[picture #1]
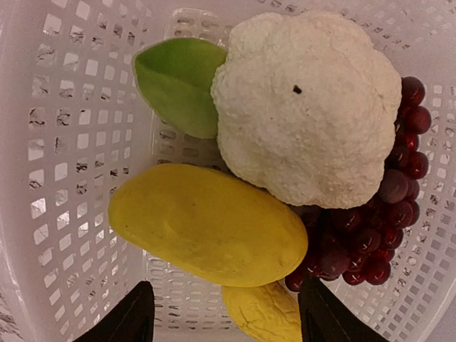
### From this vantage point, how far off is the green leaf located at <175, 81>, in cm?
10.6

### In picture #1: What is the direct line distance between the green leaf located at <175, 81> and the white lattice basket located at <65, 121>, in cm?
5.2

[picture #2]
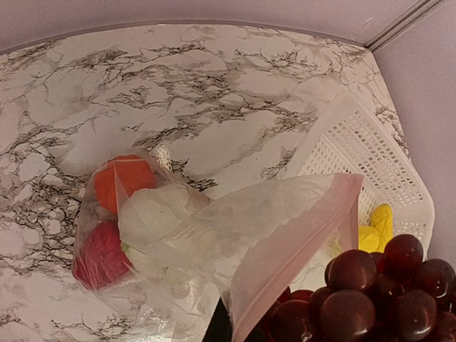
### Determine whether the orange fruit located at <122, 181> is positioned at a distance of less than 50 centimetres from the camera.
yes

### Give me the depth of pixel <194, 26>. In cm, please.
40.8

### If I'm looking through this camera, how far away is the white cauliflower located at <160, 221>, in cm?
23.9

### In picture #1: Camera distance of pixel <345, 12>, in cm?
12.0

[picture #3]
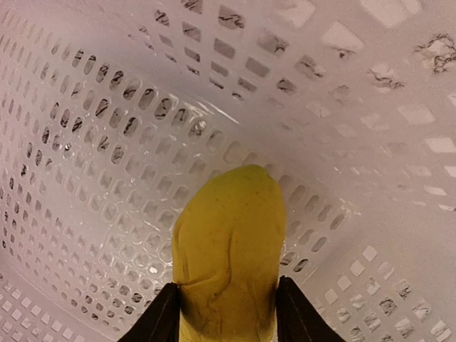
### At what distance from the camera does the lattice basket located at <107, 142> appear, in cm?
12.0

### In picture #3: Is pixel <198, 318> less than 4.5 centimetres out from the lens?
no

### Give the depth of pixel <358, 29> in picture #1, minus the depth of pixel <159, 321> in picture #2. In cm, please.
-18.8

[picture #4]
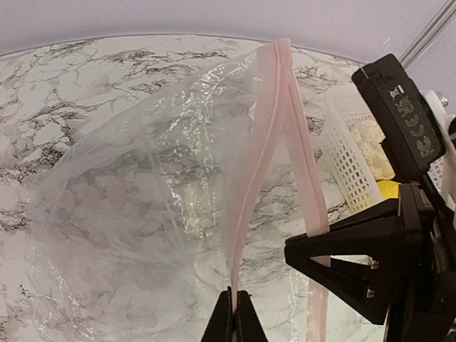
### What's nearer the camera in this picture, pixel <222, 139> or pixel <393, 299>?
pixel <393, 299>

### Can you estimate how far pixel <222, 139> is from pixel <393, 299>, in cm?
31.1

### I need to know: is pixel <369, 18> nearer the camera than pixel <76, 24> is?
no

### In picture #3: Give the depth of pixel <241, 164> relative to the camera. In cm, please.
11.6

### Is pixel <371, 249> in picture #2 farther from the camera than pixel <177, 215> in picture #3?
yes

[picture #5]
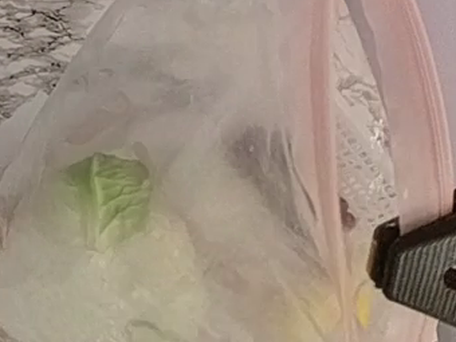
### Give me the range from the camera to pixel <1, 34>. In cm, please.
35.8

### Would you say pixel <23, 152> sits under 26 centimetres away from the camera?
no

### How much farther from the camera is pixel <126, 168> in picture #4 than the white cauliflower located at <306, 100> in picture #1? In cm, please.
22.2

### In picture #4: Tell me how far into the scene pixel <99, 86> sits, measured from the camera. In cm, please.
35.6

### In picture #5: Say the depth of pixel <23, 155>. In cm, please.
33.9

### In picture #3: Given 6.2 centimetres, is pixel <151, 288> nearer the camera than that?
no

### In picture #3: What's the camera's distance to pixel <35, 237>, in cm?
13.7

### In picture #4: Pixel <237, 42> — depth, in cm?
46.7

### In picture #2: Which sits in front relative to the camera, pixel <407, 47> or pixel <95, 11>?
pixel <95, 11>

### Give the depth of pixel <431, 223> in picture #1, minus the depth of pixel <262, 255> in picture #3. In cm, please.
5.2

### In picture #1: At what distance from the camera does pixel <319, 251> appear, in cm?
14.4

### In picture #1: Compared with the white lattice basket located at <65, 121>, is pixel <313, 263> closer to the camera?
no

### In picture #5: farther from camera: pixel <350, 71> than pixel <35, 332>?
yes

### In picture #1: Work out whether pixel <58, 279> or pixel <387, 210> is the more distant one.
pixel <387, 210>

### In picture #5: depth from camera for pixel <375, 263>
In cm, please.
11.0

